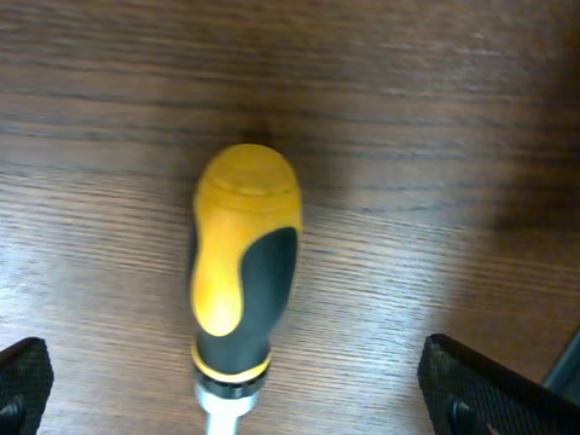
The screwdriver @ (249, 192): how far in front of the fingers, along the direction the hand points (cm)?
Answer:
1.1
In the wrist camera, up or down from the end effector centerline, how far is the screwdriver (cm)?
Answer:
up 3.9
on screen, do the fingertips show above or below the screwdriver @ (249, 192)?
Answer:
below
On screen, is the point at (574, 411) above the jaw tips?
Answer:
no
